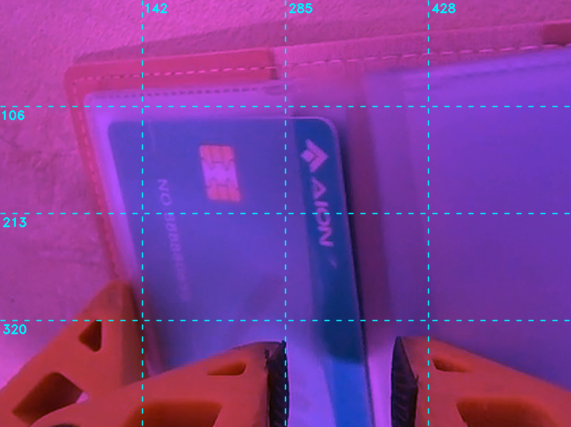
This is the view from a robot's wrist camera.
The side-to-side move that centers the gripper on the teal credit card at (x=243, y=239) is 0.019 metres left.
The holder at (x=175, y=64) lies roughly 0.065 metres from the fingertips.
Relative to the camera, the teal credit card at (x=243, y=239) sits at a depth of 0.105 metres.
